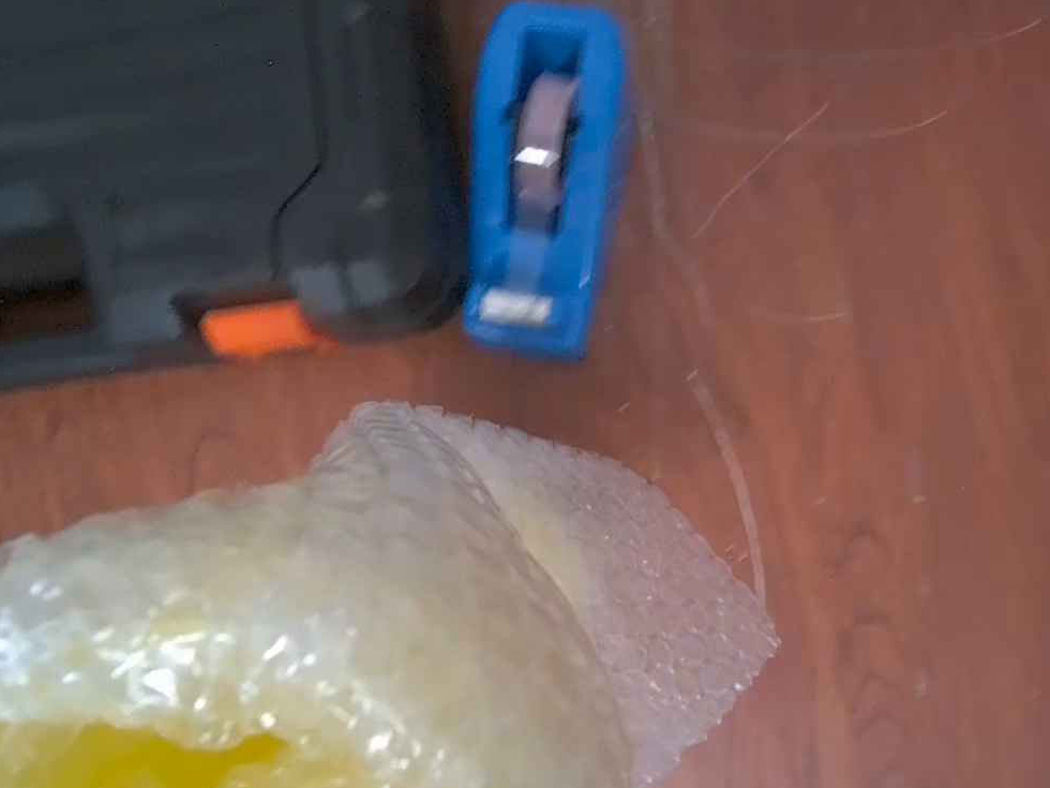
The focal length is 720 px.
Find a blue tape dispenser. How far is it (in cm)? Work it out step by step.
Location: (556, 87)
Edge pixels: (472, 176), (621, 184)
Apparent size = √((621 − 472)² + (184 − 176)²) = 149 px
True size ≈ 5.7 cm
Distance = focal length × true size / apparent size = 720 × 5.7 / 149 = 27.5 cm
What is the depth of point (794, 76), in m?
0.31
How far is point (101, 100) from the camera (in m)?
0.25
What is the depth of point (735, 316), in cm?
31.1
